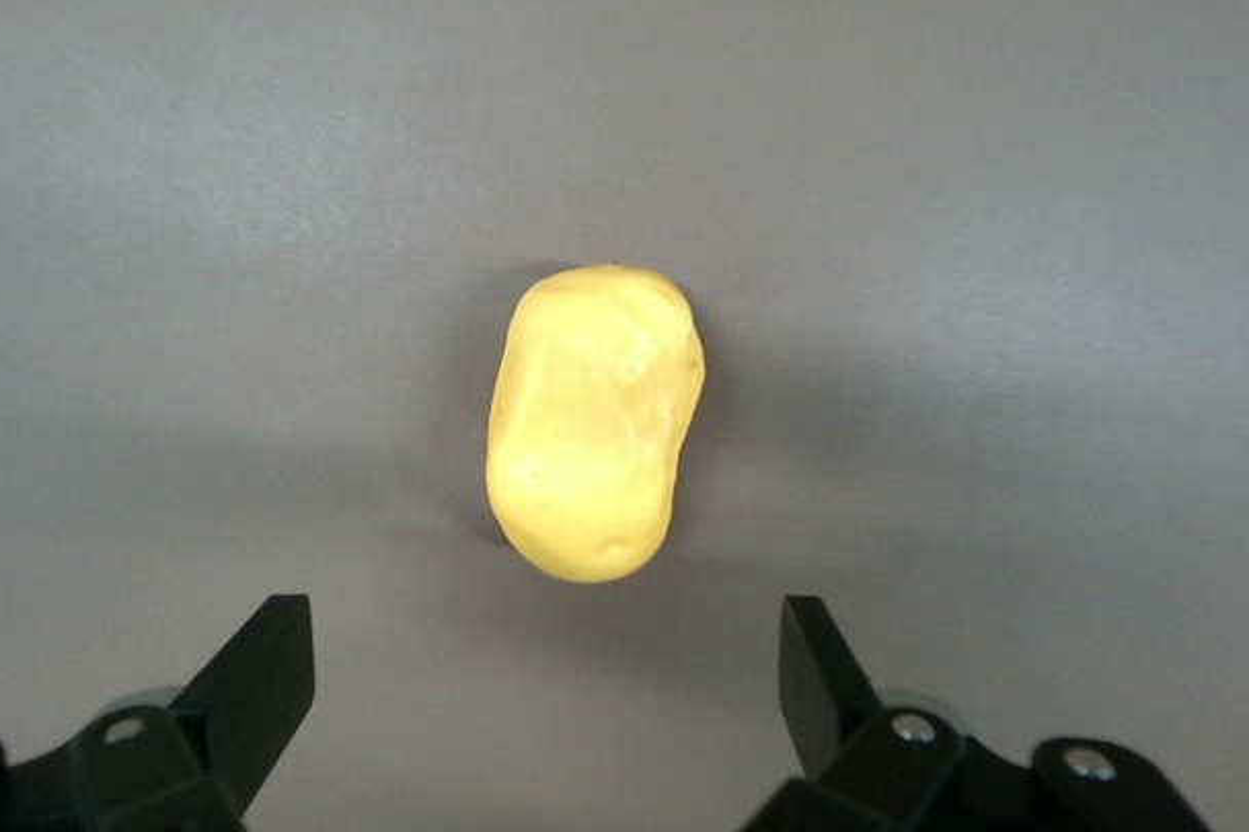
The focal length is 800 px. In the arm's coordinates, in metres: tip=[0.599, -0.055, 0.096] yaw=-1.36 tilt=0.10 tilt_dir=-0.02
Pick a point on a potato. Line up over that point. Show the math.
Potato: pixel (594, 424)
Where the gripper would land: (555, 581)
Error right in the picture ≈ 0.011 m
Error up in the picture ≈ 0.044 m
Picture right, in the arm's axes = (cos(yaw), sin(yaw)) = (cos(-1.36), sin(-1.36)) = (0.209, -0.978)
Picture up, in the arm's axes = (-sin(yaw), cos(yaw)) = (0.978, 0.209)
Move = error right × picture right + error up × picture up = 0.011 × (0.209, -0.978) + 0.044 × (0.978, 0.209) = (0.045, -0.002) m
Goal = tip + move = (0.599, -0.055) + (0.045, -0.002) = (0.644, -0.057) m
Distance to move = √(0.045² + (-0.002)²) = 0.045 m
Lined up before moving (within 0.02 m)? 0.045 ≥ 0.02, so no
